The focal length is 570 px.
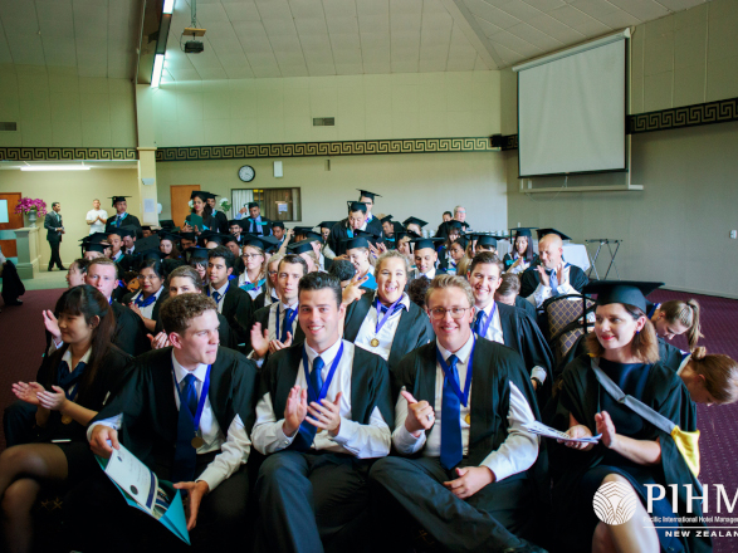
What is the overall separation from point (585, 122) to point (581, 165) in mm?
829

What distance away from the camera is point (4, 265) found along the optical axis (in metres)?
9.99

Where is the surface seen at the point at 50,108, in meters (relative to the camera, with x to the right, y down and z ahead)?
(-7.64, -4.03, 13.68)

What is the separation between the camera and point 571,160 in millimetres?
11685

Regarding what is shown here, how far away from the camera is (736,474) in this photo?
10.8 feet

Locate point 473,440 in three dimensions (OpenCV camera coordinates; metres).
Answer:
(0.42, 0.67, 2.32)

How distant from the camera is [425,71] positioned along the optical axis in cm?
1365

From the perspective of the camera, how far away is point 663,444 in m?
2.07

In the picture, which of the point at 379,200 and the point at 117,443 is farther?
the point at 379,200

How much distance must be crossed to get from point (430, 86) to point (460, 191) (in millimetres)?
2631

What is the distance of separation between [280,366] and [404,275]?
4.36 feet

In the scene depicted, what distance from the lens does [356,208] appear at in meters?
7.91

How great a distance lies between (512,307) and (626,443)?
144cm

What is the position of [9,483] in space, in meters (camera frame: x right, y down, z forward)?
(-1.42, 0.82, 2.26)

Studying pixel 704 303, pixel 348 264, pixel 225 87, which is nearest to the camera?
pixel 348 264

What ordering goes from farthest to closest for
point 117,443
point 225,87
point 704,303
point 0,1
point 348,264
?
1. point 225,87
2. point 0,1
3. point 704,303
4. point 348,264
5. point 117,443

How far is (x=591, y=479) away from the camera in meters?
2.03

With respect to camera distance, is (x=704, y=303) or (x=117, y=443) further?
(x=704, y=303)

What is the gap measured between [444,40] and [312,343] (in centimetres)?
1175

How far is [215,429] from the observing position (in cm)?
251

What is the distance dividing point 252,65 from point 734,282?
1093 centimetres

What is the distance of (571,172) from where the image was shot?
11.7m

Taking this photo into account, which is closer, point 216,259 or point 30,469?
point 30,469
